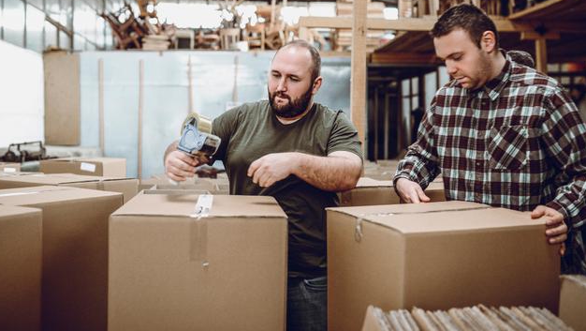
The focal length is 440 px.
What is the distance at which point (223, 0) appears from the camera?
14441 millimetres

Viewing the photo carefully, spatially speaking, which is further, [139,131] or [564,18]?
[139,131]

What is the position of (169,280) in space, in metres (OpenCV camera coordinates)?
(-0.30, 0.29, 1.10)

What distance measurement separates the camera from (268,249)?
1.12 meters

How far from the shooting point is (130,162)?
25.5ft

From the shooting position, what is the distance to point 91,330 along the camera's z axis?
4.99 ft

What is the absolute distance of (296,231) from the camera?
5.14ft

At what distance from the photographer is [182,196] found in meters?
1.40

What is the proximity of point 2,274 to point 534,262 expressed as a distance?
131 centimetres

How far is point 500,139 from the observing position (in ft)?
5.28

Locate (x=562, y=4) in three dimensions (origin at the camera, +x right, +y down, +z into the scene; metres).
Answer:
(2.50, -1.50, 4.12)

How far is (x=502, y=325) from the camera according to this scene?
849 millimetres

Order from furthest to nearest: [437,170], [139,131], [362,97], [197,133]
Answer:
[139,131] > [362,97] > [437,170] > [197,133]

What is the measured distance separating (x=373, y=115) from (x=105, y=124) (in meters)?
6.11

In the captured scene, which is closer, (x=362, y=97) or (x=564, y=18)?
(x=362, y=97)

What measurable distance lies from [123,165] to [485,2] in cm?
440

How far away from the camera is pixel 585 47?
6.09 meters

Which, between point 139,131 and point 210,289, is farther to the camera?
point 139,131

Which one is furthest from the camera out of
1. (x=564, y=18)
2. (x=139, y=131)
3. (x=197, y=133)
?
(x=139, y=131)

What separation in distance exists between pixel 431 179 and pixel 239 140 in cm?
83

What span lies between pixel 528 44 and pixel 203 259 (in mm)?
6014

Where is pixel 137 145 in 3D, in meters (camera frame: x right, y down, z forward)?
(-2.73, -0.34, 7.78)

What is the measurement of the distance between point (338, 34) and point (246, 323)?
728cm
